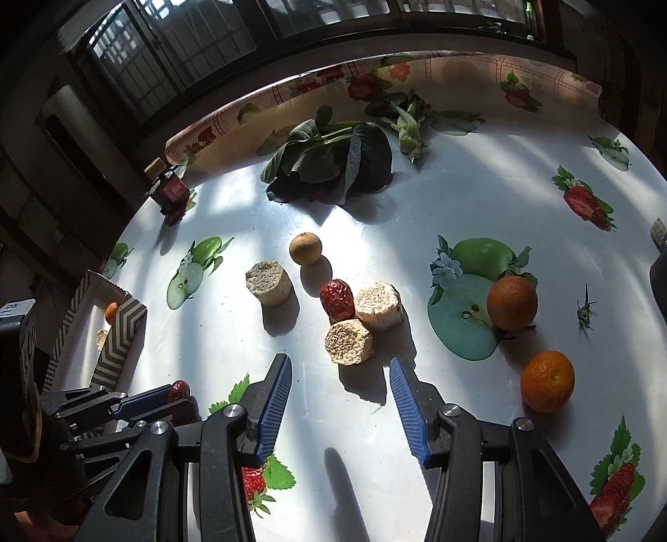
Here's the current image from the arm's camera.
viewer distance to the point at (189, 290) ... 9.1 in
nearer item, the point at (260, 311) vs the point at (379, 343) ... the point at (379, 343)
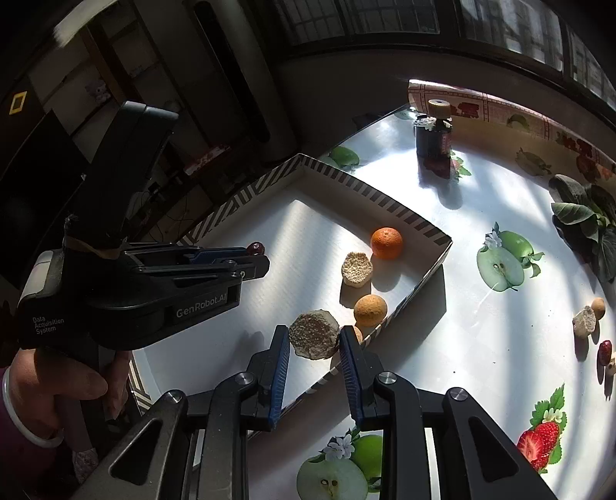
viewer distance to the point at (213, 200) ... 61.6 in
nearer item, the point at (235, 243) vs the point at (345, 320) ... the point at (345, 320)
